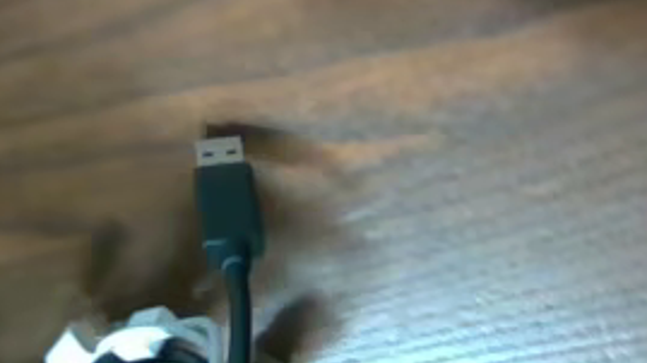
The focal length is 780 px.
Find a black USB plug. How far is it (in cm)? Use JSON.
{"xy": [222, 179], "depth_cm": 19.6}
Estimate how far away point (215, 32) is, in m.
0.201
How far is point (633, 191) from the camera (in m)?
0.176
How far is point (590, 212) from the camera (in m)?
0.180
